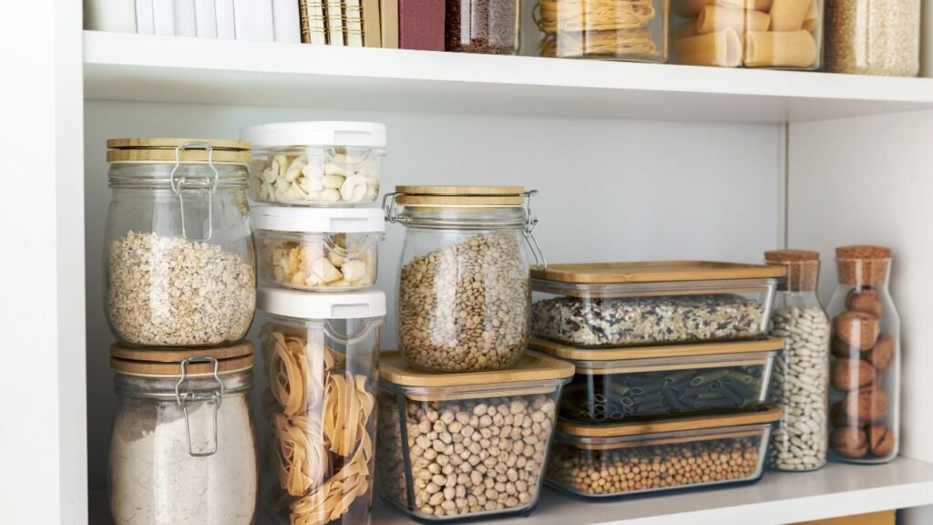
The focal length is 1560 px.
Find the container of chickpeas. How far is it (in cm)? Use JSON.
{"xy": [661, 453], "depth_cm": 124.7}
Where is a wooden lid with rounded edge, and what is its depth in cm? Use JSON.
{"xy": [669, 423], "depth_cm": 124.0}
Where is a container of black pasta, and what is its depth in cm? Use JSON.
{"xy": [662, 378], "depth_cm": 124.4}
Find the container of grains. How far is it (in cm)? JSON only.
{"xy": [651, 302], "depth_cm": 124.3}
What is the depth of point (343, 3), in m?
1.120
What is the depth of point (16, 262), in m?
1.072
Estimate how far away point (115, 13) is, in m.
1.062
